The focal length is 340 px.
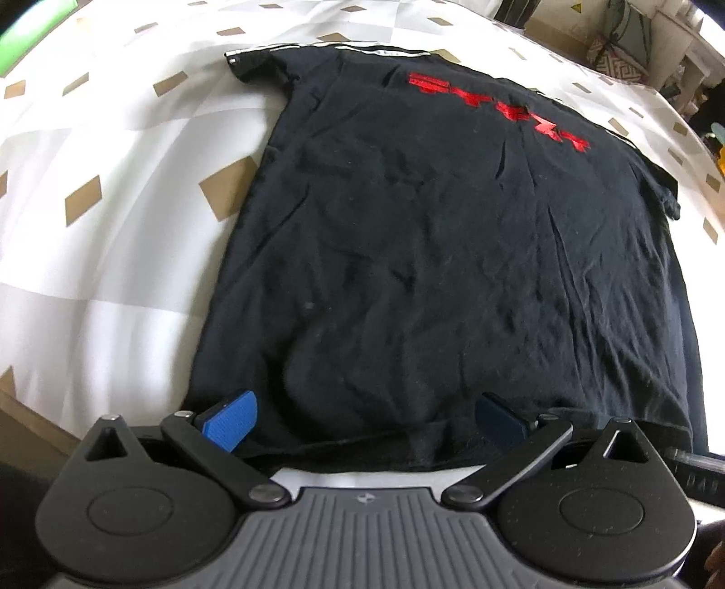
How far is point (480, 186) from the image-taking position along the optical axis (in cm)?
23.4

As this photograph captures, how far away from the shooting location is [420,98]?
267 millimetres

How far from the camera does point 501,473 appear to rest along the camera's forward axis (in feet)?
0.220

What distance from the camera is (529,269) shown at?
0.211 m

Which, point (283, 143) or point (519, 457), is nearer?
point (519, 457)

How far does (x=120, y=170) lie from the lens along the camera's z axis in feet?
0.740

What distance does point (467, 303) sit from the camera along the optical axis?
19.3cm

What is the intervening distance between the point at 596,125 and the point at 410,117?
322 mm

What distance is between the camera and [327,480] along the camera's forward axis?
148mm

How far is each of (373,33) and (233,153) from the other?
1.291ft

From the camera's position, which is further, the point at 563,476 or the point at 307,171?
the point at 307,171

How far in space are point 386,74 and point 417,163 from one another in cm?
13.3

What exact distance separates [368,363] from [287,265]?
0.231 feet

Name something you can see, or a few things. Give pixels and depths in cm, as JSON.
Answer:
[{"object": "black T-shirt", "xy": [431, 254], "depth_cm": 20.3}, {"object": "white patterned bedsheet", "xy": [113, 204], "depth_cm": 20.8}]

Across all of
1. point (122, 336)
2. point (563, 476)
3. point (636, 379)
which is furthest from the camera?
point (636, 379)

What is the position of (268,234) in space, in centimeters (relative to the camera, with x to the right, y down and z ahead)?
(-5.7, -4.7, 19.1)

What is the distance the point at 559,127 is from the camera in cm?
29.5

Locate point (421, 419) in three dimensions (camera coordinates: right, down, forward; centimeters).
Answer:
(2.8, 5.3, 16.3)
